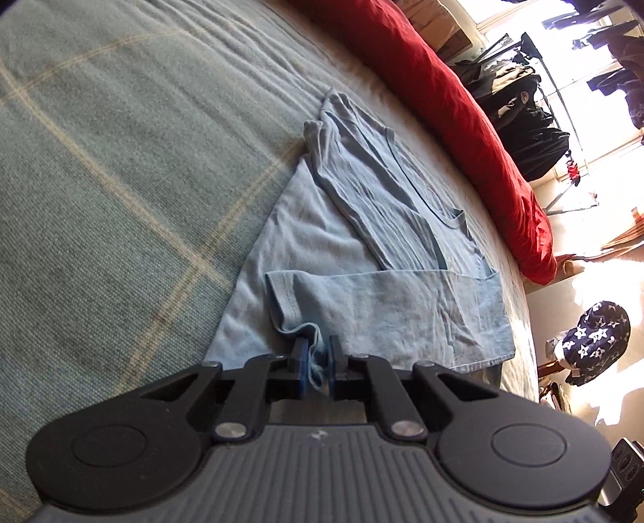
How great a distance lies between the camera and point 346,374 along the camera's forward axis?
98mm

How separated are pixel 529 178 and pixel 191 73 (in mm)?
1960

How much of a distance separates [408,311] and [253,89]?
0.766ft

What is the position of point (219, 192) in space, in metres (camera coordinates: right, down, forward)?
(-0.056, -0.045, 0.160)

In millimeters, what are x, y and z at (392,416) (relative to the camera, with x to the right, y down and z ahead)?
(17, 34, 64)

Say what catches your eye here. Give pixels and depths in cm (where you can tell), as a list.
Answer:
- rack (557, 89)
- grey-green checked cover (121, 201): 11.6 cm

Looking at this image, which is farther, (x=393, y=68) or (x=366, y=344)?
(x=393, y=68)

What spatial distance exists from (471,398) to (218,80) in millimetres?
256

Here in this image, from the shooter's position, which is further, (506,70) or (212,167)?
(506,70)

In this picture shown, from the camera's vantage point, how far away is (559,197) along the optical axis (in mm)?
1965

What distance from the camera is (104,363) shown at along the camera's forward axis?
9.0 centimetres

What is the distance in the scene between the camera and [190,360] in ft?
0.380

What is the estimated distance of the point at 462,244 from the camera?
446 millimetres

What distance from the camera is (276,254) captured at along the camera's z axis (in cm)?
17.0

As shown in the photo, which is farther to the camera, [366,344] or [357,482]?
[366,344]

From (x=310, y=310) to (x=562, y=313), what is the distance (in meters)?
2.093

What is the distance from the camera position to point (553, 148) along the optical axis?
4.363 ft

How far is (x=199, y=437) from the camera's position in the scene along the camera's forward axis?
0.056 m
